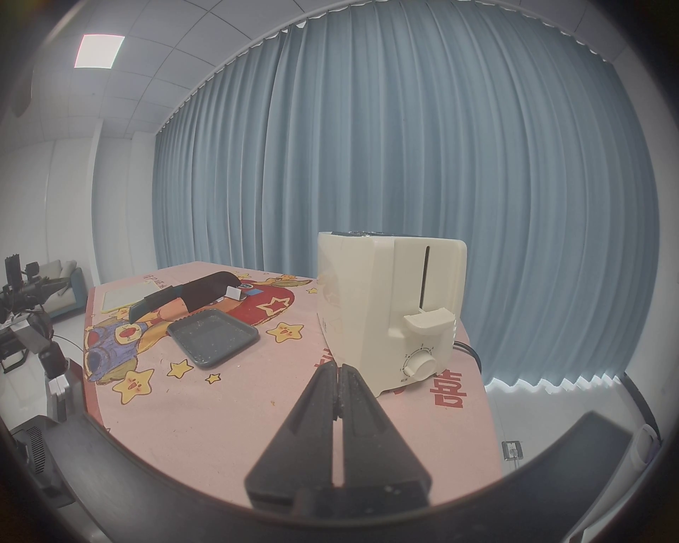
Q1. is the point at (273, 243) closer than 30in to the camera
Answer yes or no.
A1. No.

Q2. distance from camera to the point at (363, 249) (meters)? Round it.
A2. 0.15

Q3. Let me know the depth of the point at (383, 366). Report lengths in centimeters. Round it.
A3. 16

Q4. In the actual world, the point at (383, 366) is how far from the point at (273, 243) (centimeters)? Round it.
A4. 123

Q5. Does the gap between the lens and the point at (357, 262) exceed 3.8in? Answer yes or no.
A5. Yes.

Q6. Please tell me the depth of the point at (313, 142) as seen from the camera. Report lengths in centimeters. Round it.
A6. 98

